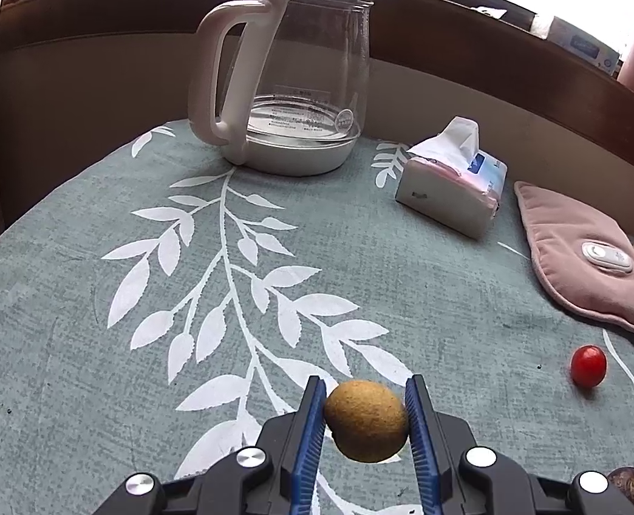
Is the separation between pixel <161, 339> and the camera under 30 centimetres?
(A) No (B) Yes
B
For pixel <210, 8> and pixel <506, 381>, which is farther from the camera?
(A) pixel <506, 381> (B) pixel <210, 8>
B
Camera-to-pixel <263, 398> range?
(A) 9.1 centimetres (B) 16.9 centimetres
B
